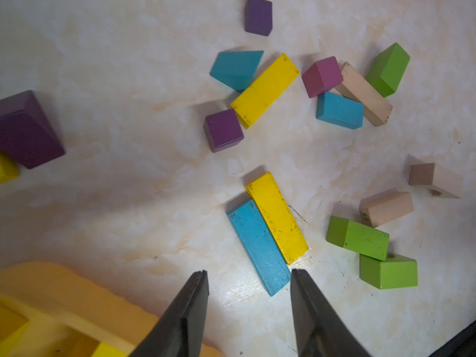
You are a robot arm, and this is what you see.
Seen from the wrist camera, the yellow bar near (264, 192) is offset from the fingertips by 2 centimeters to the right.
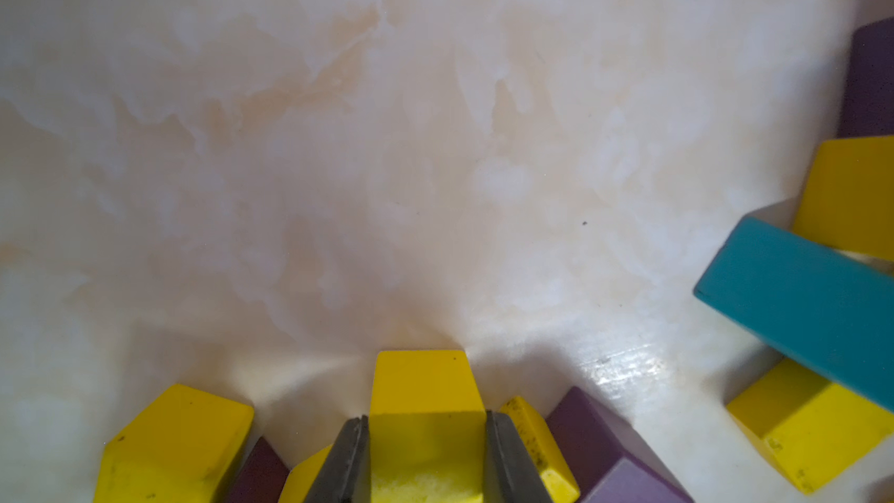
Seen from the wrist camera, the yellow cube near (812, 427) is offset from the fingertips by 12 centimeters to the right.
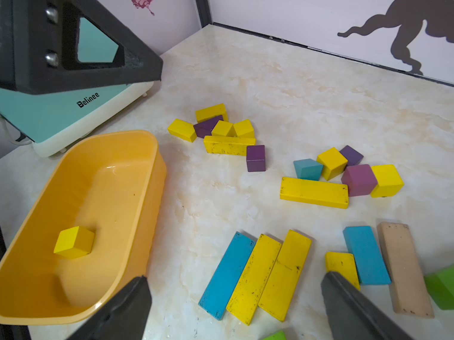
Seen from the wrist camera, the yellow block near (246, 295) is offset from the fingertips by 1 centimeter to the right.
